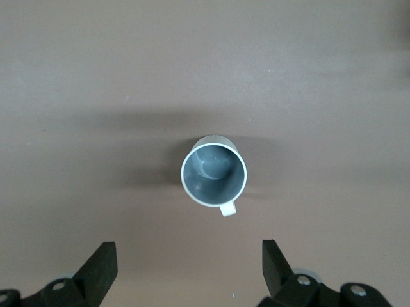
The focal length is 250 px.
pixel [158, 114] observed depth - 0.39 m.
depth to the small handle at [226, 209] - 0.35 m.
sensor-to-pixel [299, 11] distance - 0.34 m.
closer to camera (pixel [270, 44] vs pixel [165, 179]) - Pixel [270, 44].
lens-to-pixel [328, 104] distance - 0.37 m.
